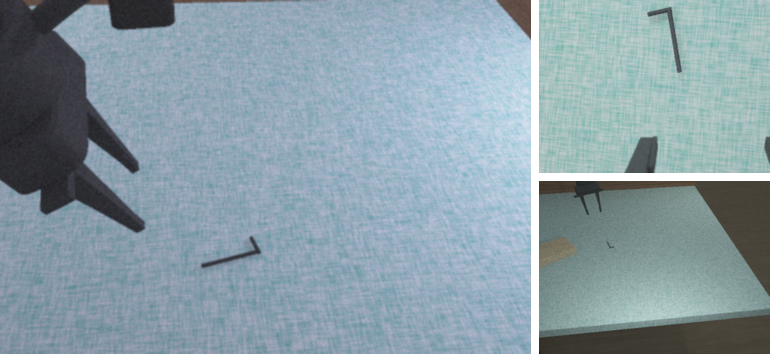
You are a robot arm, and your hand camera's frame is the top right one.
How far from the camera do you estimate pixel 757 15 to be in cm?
24.1

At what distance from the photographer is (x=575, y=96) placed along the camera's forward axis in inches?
10.84

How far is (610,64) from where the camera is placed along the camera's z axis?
269 mm

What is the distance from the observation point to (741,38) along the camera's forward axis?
243 mm

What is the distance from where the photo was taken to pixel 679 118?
25.1 centimetres
